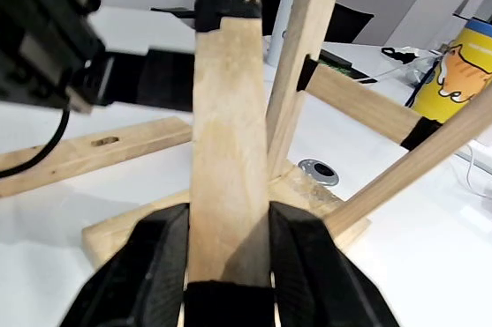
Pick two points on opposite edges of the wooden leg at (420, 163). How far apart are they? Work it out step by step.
Actual size ≈ 1.8 cm
Opposite edges: (411, 151), (427, 171)
Size in the image = sqrt((427 - 411)^2 + (171 - 151)^2) = 26 px
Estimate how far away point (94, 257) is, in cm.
19.9
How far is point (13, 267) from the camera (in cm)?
19.2
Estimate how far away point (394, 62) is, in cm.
111.2
